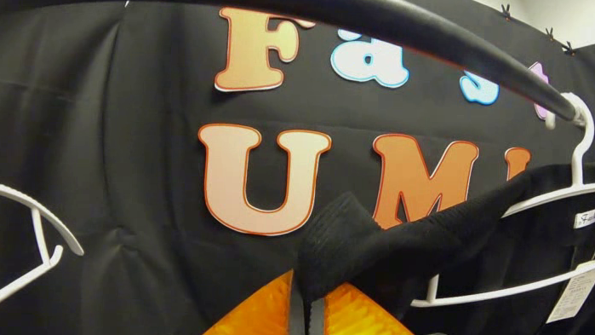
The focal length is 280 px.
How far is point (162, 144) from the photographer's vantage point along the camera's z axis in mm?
729

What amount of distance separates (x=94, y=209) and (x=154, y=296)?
14.37 inches

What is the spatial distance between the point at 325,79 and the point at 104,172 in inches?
29.15

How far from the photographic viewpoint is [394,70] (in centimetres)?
75.6

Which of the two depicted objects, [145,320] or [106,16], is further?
[145,320]

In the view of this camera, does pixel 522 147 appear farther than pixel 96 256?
Yes

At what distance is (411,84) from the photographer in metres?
0.76

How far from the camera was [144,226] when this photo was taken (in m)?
0.71

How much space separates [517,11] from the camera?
808mm

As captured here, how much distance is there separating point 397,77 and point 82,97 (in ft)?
3.07

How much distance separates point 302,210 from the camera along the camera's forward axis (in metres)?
0.75

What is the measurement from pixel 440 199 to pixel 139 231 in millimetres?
927

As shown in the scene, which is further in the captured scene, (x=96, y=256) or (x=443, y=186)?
(x=443, y=186)

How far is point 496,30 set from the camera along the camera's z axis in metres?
0.77

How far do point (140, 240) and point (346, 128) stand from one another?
723 millimetres

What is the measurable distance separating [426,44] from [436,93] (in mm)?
811

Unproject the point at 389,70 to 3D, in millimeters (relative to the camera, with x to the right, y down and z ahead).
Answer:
(284, -336, 755)

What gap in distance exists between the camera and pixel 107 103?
2.182ft

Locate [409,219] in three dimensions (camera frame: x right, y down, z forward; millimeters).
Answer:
(338, 184, 765)

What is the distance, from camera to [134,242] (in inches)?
27.33

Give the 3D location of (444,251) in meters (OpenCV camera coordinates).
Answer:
(0.093, 0.063, 0.149)
